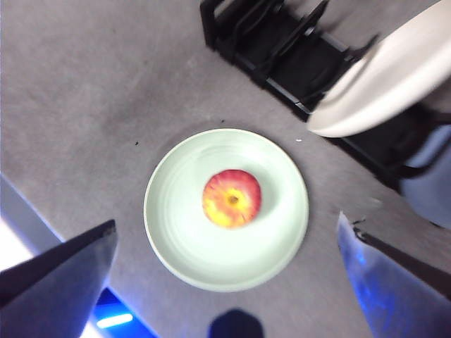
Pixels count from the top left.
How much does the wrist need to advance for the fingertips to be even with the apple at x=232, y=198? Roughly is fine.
20 cm
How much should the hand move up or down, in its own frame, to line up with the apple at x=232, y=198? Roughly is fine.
down by 8 cm
